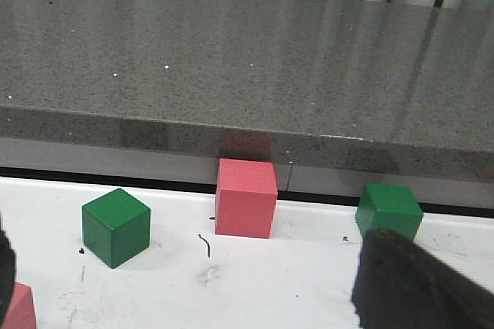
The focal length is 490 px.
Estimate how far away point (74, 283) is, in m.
0.448
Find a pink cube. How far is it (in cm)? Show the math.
Position in the image: (247, 186)
Edges: (243, 235), (249, 161)
Size in pixels = sqrt((249 - 243)^2 + (235 - 161)^2) = 74 px
True size: about 8.0 cm
Distance from the camera = focal length * true size / size in pixels = 490 * 8.0 / 74 = 53.0 cm
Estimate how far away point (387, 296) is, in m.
0.095
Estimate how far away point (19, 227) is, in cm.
50.4
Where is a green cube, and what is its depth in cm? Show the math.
Position in the image: (117, 218)
Edges: (85, 245), (146, 207)
Size in pixels = sqrt((146 - 85)^2 + (245 - 207)^2) = 72 px
True size: about 7.2 cm
Distance from the camera = focal length * true size / size in pixels = 490 * 7.2 / 72 = 49.0 cm
